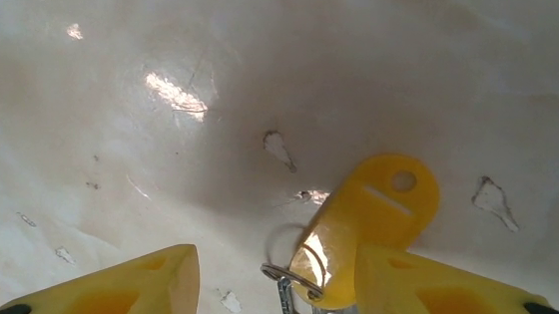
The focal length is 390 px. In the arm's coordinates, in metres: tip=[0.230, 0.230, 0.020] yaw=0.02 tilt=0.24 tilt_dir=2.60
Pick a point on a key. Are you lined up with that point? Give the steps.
Key: at (374, 209)
Spot straight below the gripper: (286, 232)
Gap right in the picture ~ 0.022 m
Gap up in the picture ~ 0.012 m
Picture right, in the arm's axes = (cos(yaw), sin(yaw)) = (cos(0.02), sin(0.02)) = (1.000, 0.020)
Picture up, in the arm's axes = (-sin(yaw), cos(yaw)) = (-0.020, 1.000)
Move = gap right * picture right + gap up * picture up = 0.022 * (1.000, 0.020) + 0.012 * (-0.020, 1.000) = (0.022, 0.012) m
Target = tip + move = (0.230, 0.230) + (0.022, 0.012) = (0.252, 0.242) m
Distance to move = sqrt(0.022**2 + 0.012**2) = 0.025 m
Lined up (within 0.02 m)? 0.025 >= 0.02, so no
